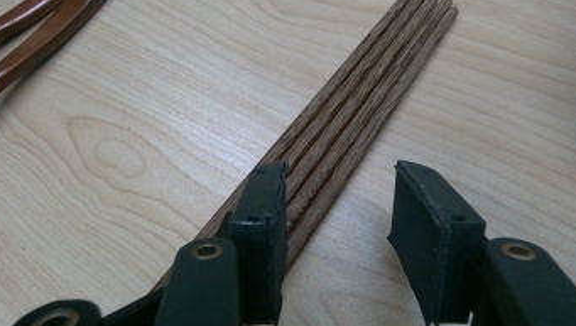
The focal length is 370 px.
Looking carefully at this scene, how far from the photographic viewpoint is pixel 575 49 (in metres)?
0.140

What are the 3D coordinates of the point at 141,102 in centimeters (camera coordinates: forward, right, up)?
(15.8, -6.1, 2.5)

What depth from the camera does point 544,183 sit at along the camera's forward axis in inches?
4.68

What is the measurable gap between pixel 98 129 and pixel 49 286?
62mm

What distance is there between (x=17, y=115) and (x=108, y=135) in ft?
0.151

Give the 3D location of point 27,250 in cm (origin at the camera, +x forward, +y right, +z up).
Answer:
(13.5, -9.2, -3.1)

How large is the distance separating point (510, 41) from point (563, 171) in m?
0.059

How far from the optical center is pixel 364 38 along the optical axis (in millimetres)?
157

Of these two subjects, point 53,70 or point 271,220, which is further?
point 53,70

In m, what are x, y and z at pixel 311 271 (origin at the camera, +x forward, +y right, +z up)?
(0.118, 0.008, -0.035)

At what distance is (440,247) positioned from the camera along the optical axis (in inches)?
2.76

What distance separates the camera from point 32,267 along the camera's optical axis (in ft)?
0.432

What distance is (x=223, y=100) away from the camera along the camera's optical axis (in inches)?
5.99

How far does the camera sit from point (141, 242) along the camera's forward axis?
13.0 centimetres

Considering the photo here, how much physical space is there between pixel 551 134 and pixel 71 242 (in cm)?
17.6

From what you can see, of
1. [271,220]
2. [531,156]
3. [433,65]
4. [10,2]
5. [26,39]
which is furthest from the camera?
[10,2]

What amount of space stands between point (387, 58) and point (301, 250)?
0.271 ft

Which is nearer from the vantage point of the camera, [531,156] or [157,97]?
[531,156]

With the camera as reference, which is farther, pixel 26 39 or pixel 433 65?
pixel 26 39

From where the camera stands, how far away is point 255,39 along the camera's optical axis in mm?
165

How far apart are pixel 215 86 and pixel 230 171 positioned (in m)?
0.041

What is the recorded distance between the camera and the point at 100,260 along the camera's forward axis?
5.09 inches

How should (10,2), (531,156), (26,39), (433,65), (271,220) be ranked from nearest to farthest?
(271,220), (531,156), (433,65), (26,39), (10,2)
